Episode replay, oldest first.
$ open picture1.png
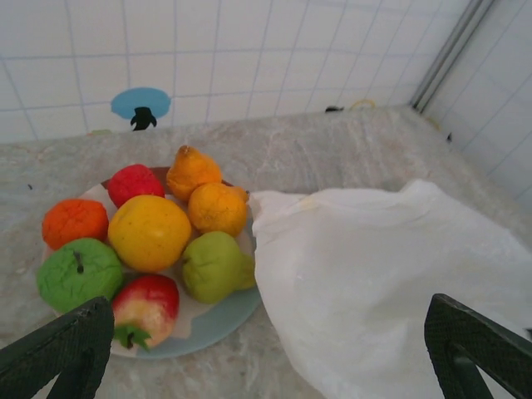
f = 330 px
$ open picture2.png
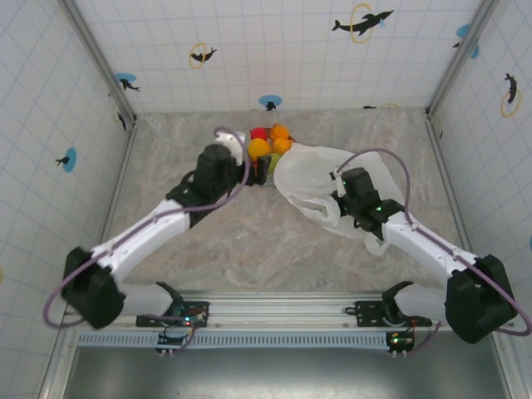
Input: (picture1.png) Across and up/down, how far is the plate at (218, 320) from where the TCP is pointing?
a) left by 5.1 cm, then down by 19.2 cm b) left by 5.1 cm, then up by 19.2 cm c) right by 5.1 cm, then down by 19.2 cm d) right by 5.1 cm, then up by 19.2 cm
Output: a
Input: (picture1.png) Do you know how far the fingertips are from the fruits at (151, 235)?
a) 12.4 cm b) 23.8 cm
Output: b
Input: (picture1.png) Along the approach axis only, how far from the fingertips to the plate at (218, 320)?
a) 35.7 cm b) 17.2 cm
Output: b
